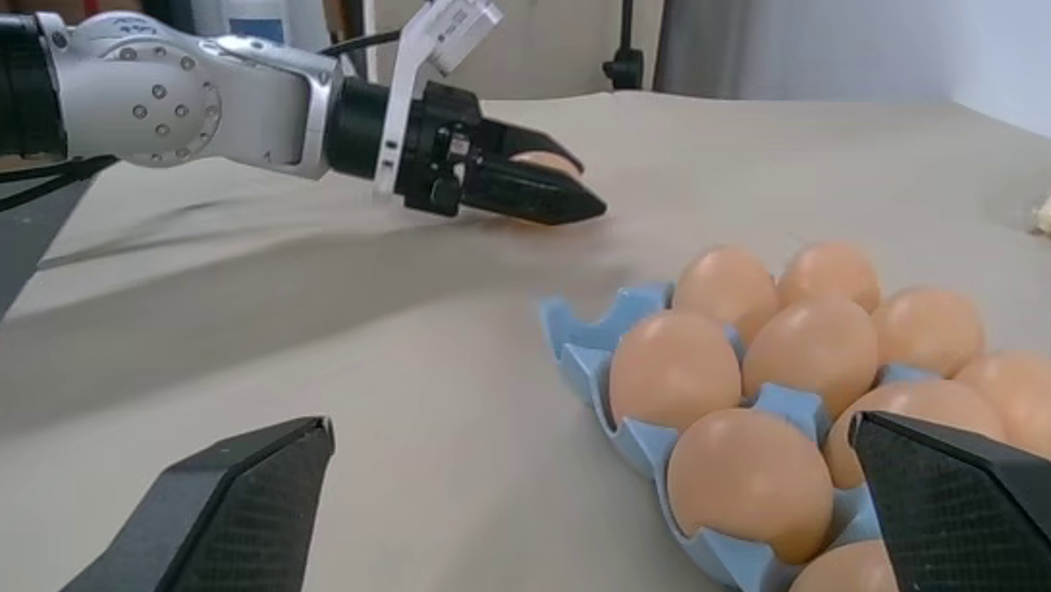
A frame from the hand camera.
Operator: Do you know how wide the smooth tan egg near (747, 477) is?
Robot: 0.042 m
